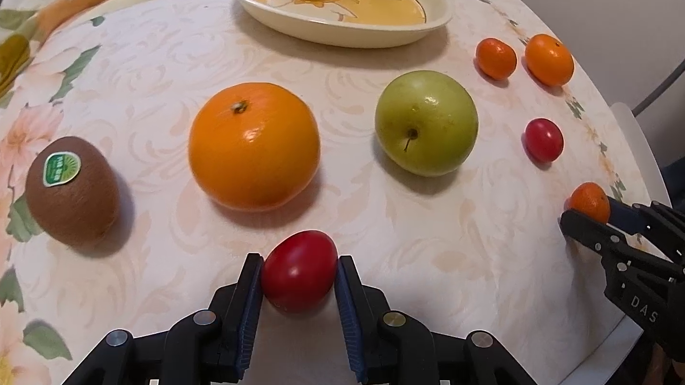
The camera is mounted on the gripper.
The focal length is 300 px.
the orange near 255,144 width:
0.054 meters
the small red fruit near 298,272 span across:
0.033 meters
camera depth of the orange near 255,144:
0.106 meters
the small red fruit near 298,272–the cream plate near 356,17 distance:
0.211 meters
